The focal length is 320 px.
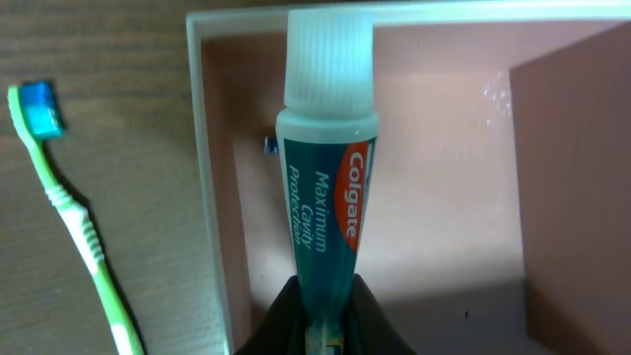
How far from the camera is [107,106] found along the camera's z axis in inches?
7.08

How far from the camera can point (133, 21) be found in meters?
0.180

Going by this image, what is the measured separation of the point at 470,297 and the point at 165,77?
241mm

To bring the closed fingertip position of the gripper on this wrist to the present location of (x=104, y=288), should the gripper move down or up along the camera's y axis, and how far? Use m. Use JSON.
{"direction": "down", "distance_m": 0.027}

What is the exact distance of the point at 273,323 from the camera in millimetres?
65

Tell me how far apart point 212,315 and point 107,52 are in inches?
6.44

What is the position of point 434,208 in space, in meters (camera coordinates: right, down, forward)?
(0.077, 0.020, 0.212)

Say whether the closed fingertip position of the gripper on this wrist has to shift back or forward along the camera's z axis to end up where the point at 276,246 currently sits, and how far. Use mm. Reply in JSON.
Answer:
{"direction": "forward", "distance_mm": 101}

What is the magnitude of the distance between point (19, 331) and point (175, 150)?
0.432 ft

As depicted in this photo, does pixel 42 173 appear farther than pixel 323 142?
Yes

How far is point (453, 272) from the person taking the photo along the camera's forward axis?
216mm

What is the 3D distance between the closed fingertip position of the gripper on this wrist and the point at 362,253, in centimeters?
11.5

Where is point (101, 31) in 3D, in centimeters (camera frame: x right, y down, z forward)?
(-12.2, -8.3, 17.8)

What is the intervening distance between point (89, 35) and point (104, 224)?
107 mm

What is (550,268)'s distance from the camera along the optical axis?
197mm

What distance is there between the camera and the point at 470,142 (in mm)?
215

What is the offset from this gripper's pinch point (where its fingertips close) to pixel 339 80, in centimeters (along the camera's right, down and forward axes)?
(0.5, -5.2, -3.5)

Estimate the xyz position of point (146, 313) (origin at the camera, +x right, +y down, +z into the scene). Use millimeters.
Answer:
(-101, 79, 187)

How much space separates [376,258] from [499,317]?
10.1 centimetres

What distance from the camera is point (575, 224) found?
0.176 metres

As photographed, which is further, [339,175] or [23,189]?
[23,189]

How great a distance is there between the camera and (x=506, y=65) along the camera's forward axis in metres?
0.203

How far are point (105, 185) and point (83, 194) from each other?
1.3 cm

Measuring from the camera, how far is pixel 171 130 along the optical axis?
0.185m

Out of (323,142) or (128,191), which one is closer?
(323,142)
